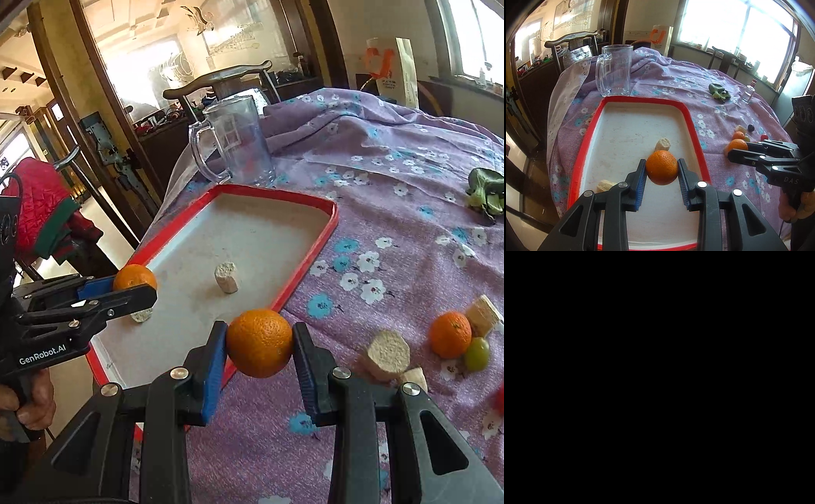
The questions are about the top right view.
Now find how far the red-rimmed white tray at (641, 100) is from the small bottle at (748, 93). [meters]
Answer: 0.544 meters
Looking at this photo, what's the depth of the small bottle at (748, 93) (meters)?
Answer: 0.470 meters
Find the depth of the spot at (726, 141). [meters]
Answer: 0.274 meters
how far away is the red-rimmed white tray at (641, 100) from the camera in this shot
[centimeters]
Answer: 28.4 centimeters
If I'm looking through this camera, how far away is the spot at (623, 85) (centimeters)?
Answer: 29.5 centimeters
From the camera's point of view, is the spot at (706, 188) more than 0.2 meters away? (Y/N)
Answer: N
